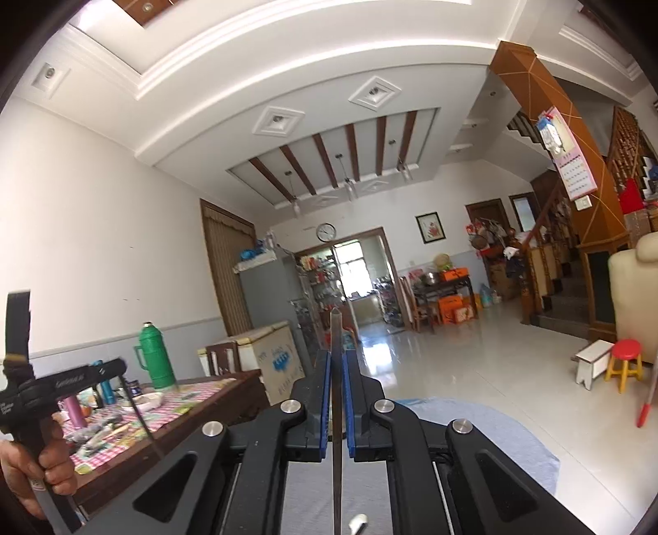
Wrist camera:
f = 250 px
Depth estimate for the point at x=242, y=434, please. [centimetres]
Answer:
7 cm
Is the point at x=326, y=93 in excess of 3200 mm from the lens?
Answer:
Nope
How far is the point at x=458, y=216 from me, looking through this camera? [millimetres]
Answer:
4504 mm
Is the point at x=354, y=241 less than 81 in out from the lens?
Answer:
Nope
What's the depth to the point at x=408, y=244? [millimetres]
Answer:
4667 mm
